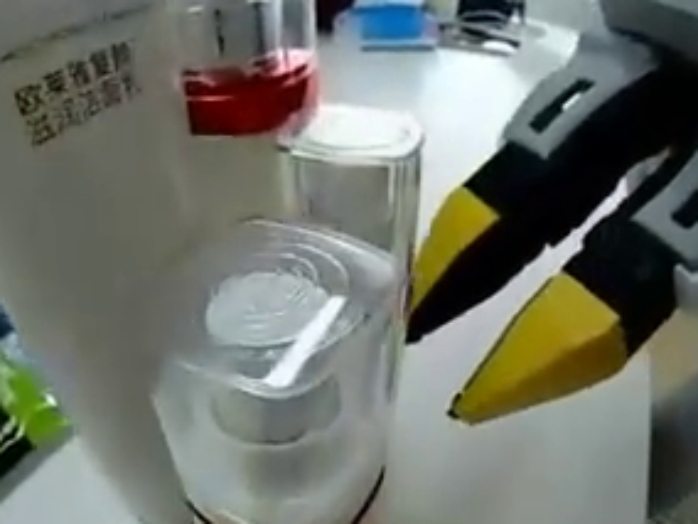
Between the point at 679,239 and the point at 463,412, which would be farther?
the point at 463,412

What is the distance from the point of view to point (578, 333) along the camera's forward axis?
4.39 inches

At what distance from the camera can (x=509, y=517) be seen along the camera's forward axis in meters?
0.157

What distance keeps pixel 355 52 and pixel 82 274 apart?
0.732 m

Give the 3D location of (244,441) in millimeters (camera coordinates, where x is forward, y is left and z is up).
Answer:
(60, 13, -22)

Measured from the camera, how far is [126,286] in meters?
0.077

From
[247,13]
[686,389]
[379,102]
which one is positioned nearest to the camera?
[247,13]

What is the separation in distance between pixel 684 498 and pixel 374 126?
0.187m

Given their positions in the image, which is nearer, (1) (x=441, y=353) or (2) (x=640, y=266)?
(2) (x=640, y=266)

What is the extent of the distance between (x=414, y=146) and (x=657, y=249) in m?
0.064

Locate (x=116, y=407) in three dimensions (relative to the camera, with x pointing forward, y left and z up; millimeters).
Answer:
(85, 42, -25)

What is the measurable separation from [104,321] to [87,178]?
0.077 feet

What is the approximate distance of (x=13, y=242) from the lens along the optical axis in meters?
0.061

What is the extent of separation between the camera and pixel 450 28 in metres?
0.960

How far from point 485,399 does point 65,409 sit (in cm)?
9.6

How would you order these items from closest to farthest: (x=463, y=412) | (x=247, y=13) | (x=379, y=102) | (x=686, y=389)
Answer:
(x=247, y=13)
(x=463, y=412)
(x=686, y=389)
(x=379, y=102)

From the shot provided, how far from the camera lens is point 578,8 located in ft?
5.968

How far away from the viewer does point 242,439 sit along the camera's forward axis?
5.9cm

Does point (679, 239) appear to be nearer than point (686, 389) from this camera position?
Yes

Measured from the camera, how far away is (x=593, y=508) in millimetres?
161

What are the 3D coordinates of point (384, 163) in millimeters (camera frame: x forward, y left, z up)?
(94, -7, 18)

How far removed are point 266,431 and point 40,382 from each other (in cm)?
18.4

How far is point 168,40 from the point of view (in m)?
0.081
